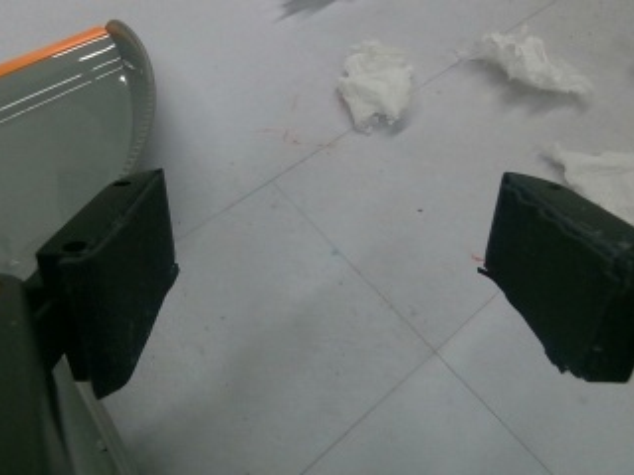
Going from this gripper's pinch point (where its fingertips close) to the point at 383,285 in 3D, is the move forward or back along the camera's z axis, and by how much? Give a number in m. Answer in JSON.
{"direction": "forward", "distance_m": 0.052}

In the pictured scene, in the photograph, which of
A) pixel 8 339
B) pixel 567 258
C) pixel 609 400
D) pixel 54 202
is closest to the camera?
pixel 8 339

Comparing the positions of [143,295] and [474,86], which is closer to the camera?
[143,295]

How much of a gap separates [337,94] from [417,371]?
0.133 meters

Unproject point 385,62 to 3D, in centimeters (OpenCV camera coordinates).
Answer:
(3.3, -8.6, 21.2)

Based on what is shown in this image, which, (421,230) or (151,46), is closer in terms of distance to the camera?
(421,230)

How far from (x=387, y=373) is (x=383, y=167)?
0.087 meters

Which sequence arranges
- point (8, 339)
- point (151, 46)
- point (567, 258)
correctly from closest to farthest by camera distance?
point (8, 339) → point (567, 258) → point (151, 46)

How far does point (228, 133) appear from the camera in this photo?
19.6 centimetres

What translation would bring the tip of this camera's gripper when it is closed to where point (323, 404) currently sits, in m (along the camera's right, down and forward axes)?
(0.000, 0.059, 0.031)

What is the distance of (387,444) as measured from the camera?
0.133 metres

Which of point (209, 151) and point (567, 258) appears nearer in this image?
point (567, 258)

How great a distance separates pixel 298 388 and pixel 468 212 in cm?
9.6

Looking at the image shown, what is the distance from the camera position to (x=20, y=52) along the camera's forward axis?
0.220 m

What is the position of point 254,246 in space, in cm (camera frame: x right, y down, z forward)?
(-2.4, 0.3, 16.7)

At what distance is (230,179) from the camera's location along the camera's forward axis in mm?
183

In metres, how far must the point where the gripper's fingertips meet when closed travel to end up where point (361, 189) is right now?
0.077

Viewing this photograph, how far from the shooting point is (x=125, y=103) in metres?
0.202

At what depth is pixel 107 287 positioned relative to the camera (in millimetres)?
74

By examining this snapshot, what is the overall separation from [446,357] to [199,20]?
21.4 centimetres

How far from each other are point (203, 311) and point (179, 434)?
0.041m

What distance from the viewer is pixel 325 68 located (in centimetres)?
21.7

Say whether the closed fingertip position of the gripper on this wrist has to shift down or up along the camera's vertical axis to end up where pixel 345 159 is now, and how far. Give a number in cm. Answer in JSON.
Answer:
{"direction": "up", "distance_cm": 3.0}

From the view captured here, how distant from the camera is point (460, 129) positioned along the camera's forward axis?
198 mm

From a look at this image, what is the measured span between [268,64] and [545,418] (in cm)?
19.4

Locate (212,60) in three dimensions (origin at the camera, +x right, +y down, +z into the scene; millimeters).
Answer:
(-54, -92, 220)

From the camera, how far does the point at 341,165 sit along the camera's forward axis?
0.614 feet
